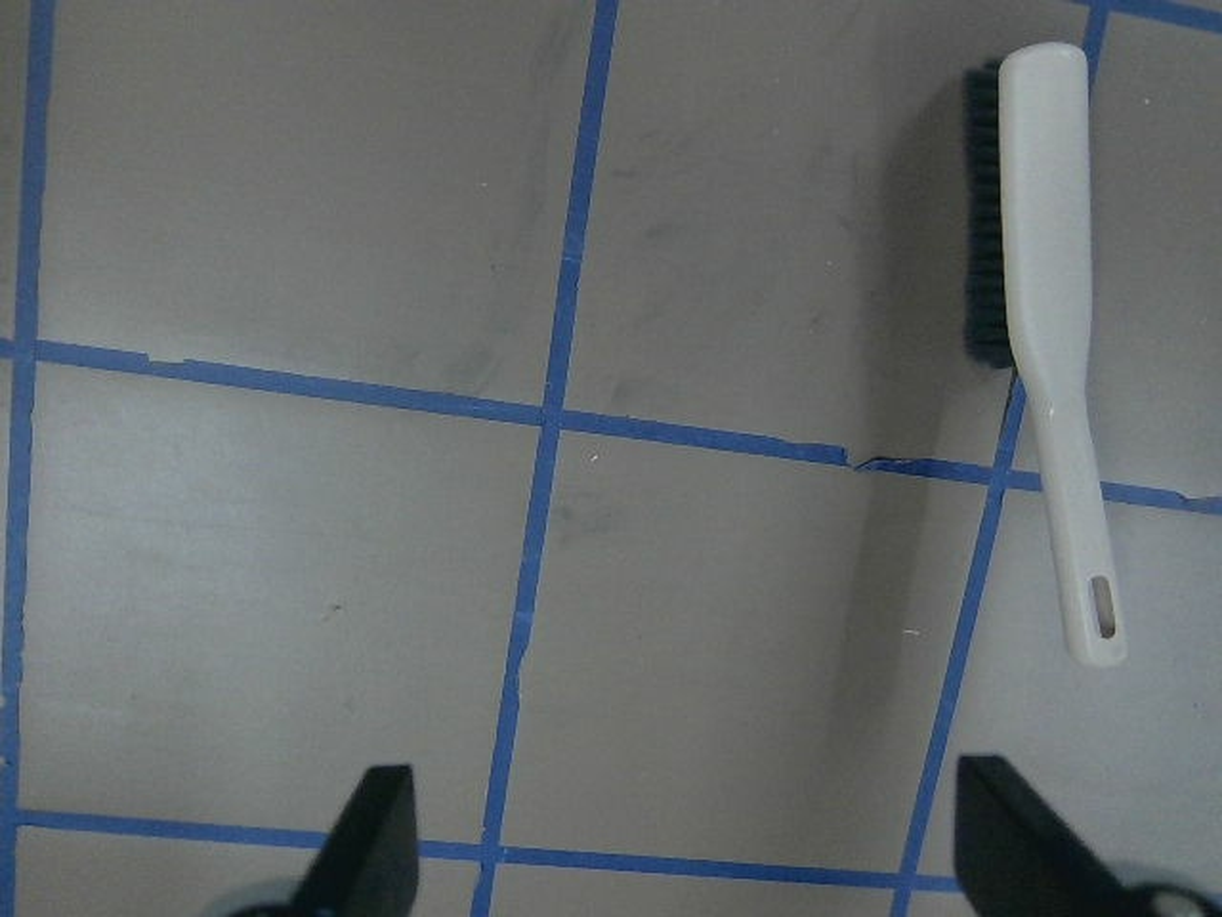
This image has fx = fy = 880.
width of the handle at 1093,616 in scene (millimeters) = 25
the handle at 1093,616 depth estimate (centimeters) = 39
